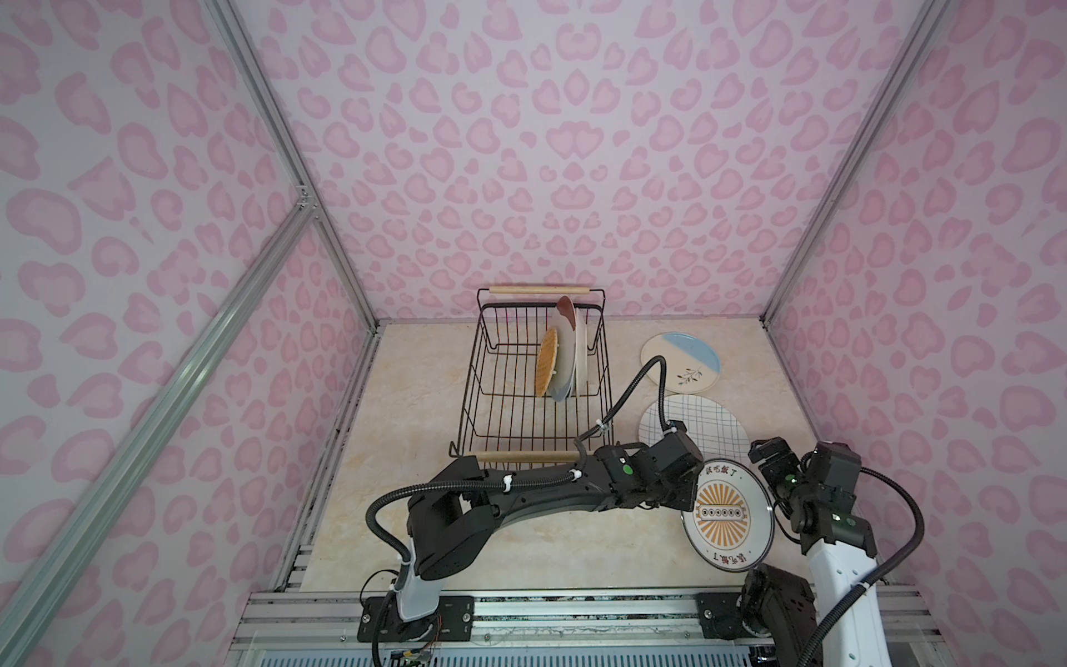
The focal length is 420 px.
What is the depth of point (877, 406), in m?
0.881
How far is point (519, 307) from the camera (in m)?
1.062
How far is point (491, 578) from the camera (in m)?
0.802
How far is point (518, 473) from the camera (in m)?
0.508
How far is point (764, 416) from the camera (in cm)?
102.3
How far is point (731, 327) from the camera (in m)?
1.219
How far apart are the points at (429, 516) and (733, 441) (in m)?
0.752
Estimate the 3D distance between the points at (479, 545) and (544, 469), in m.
0.116
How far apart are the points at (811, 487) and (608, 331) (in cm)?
66.6
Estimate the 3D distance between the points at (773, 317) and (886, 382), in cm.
41.5
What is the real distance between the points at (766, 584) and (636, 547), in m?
0.243
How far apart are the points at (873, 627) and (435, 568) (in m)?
0.488
